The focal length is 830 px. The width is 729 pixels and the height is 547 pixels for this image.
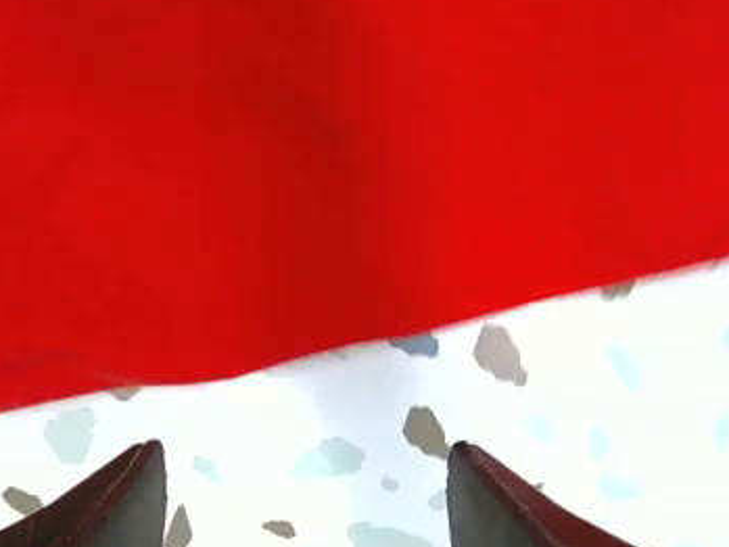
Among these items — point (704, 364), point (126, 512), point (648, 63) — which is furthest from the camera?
point (704, 364)

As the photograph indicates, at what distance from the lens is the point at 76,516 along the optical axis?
0.332 ft

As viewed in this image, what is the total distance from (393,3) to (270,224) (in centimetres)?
6.1

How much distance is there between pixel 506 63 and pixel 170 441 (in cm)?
13.6

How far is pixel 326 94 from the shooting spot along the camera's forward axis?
0.679 feet

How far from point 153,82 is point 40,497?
0.127 meters

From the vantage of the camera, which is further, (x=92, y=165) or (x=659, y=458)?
(x=659, y=458)

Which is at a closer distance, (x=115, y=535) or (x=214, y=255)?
(x=115, y=535)

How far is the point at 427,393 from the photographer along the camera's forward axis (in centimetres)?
23.2

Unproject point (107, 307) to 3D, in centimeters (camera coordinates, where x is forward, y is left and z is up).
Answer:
(22.0, 7.0, -0.9)

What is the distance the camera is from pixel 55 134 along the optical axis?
20.7cm

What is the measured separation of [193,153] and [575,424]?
130mm

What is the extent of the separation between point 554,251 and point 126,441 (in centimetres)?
13.1

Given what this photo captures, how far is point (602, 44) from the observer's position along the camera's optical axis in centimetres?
20.4

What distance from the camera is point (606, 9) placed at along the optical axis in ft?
0.662

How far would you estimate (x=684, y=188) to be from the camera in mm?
214

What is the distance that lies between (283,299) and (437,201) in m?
0.048

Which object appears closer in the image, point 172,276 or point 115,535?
point 115,535

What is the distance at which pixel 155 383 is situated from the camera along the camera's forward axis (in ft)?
0.746

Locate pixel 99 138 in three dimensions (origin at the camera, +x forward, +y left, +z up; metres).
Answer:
(0.208, 0.067, 0.034)

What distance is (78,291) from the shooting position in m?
0.218

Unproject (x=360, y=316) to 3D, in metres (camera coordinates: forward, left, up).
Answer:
(0.224, 0.001, -0.012)

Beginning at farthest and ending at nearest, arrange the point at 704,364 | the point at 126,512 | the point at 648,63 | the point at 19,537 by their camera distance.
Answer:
1. the point at 704,364
2. the point at 648,63
3. the point at 126,512
4. the point at 19,537
